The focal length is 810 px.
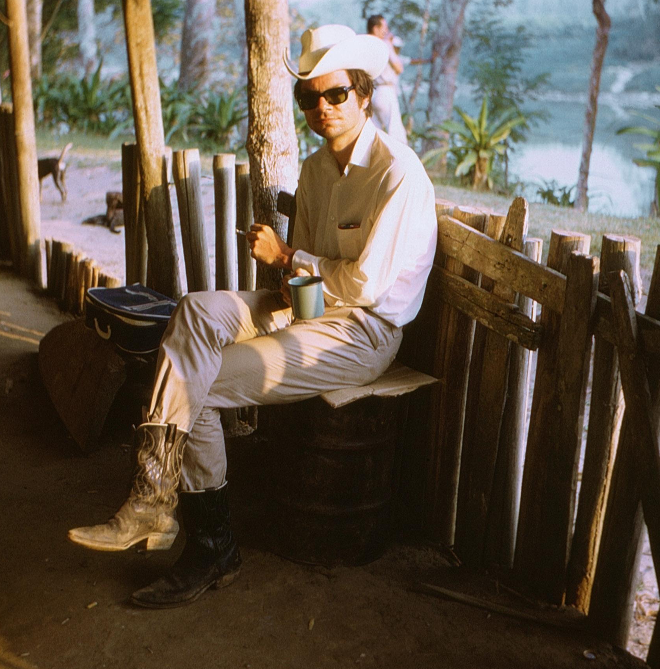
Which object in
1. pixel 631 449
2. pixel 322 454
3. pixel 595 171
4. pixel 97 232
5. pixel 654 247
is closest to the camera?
pixel 631 449

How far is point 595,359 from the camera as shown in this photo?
2.55 metres

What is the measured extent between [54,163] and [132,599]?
7.66 m

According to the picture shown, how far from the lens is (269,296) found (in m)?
3.21

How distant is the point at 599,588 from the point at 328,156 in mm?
1798

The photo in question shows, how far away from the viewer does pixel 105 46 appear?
3174 centimetres

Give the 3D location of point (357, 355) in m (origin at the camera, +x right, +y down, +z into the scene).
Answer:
(0.10, 0.07, 2.89)

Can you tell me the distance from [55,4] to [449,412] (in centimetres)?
2242

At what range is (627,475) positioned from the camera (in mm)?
2453

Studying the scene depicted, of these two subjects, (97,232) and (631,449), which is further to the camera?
(97,232)

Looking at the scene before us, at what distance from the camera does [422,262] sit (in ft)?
9.58

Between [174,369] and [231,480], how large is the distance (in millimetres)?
1132

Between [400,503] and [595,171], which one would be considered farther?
[595,171]

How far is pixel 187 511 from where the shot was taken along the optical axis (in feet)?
9.28

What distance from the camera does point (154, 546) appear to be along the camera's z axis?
2.72 metres

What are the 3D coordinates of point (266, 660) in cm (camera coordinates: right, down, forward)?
(-20, 101, 253)

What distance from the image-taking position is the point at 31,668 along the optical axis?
242 centimetres

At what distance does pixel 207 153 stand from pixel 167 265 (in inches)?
328

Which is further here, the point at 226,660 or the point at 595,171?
the point at 595,171

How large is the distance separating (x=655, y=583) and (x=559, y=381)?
114 inches

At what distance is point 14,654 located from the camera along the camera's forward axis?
2.48 m

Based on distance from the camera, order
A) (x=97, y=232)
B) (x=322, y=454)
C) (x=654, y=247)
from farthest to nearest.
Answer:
(x=97, y=232)
(x=654, y=247)
(x=322, y=454)

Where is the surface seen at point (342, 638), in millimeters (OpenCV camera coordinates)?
(41, 979, 2642)
